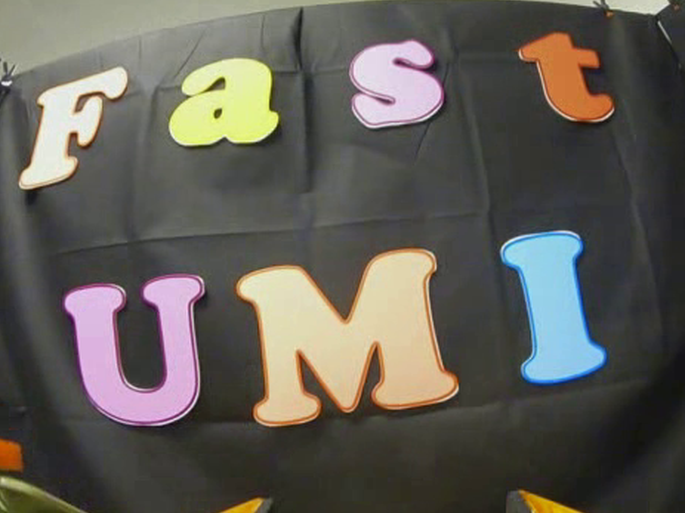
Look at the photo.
Could you estimate how far the spot at pixel column 153, row 336 is from the camera? Tell me briefly.
Answer: Close to 79.5 centimeters.
Could you estimate how far the spot at pixel column 108, row 509 is from the camera? Tell me briefly.
Answer: Close to 72.3 centimeters.
Could you estimate how far the spot at pixel column 401, row 241 is from the camera? Tell me briefly.
Answer: Close to 85.0 centimeters.
Could you estimate how far the spot at pixel column 454, row 226 is from the camera? Tell me briefly.
Answer: Close to 85.5 centimeters.
Could you estimate how far the spot at pixel column 506, row 482 is from the camera? Tell me briefly.
Answer: Close to 75.2 centimeters.
